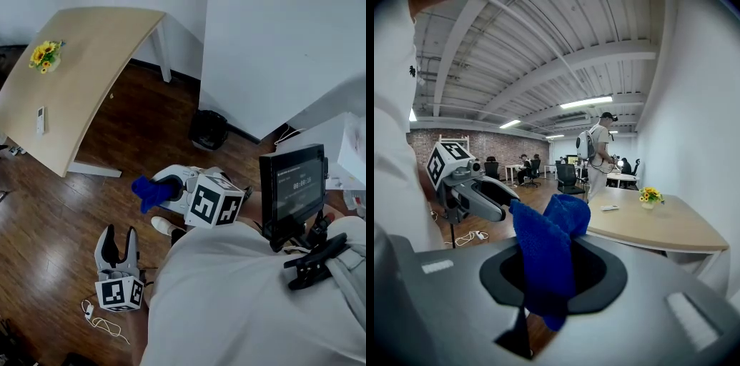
Comparing how far the remote at (x=609, y=208) and the point at (x=602, y=169) are from the camera, the nearer is the remote at (x=609, y=208).
Of the point at (x=534, y=173) and the point at (x=557, y=192), the one nearer the lens is the point at (x=557, y=192).
The depth of the point at (x=591, y=118) is 400 centimeters.
